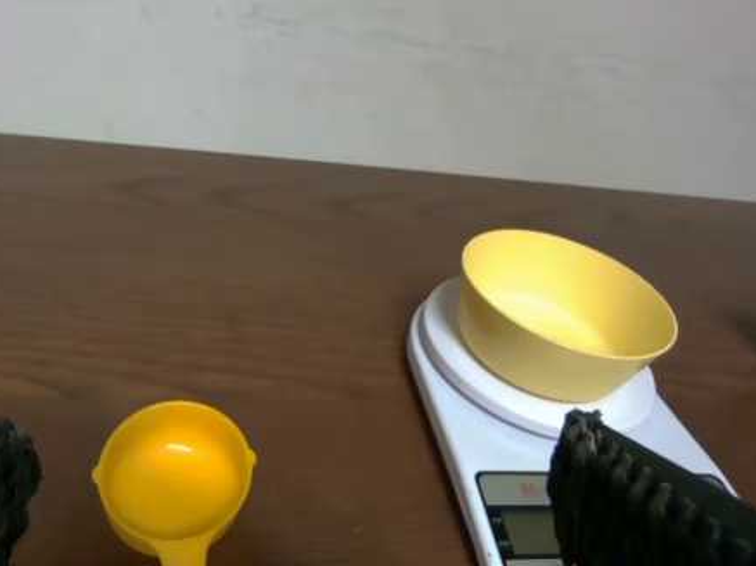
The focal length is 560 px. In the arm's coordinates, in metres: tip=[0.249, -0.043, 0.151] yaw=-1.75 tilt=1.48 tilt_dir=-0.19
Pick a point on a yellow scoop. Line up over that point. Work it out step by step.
Yellow scoop: pixel (173, 471)
Going straight down, the gripper lands: below the image
Gap right in the image: about -0.033 m
Gap up in the image: about 0.105 m
Image right, in the arm's axes = (cos(yaw), sin(yaw)) = (cos(-1.75), sin(-1.75)) = (-0.178, -0.984)
Image up, in the arm's axes = (-sin(yaw), cos(yaw)) = (0.984, -0.178)
Move = gap right * image right + gap up * image up = -0.033 * (-0.178, -0.984) + 0.105 * (0.984, -0.178) = (0.109, 0.014) m
Target = tip + move = (0.249, -0.043) + (0.109, 0.014) = (0.358, -0.029) m
Distance to move = sqrt(0.109^2 + 0.014^2) = 0.110 m
Lined up before moving (within 0.02 m)? 0.110 >= 0.02, so no
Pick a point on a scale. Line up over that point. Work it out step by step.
Scale: pixel (495, 424)
Going straight down, the gripper lands: below the image
Gap right in the image: about 0.129 m
Gap up in the image: about 0.143 m
Image right, in the arm's axes = (cos(yaw), sin(yaw)) = (cos(-1.75), sin(-1.75)) = (-0.178, -0.984)
Image up, in the arm's axes = (-sin(yaw), cos(yaw)) = (0.984, -0.178)
Move = gap right * image right + gap up * image up = 0.129 * (-0.178, -0.984) + 0.143 * (0.984, -0.178) = (0.118, -0.152) m
Target = tip + move = (0.249, -0.043) + (0.118, -0.152) = (0.367, -0.195) m
Distance to move = sqrt(0.118^2 + (-0.152)^2) = 0.192 m
Lined up before moving (within 0.02 m)? 0.192 >= 0.02, so no
